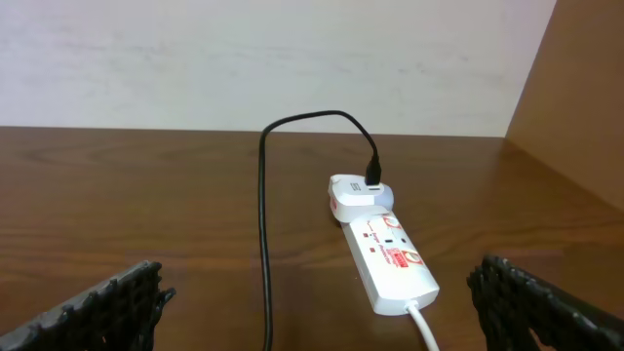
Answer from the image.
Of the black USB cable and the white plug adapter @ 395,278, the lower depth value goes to the white plug adapter.
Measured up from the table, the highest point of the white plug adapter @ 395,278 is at 59 millimetres.
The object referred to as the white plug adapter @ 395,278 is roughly 152 millimetres long.
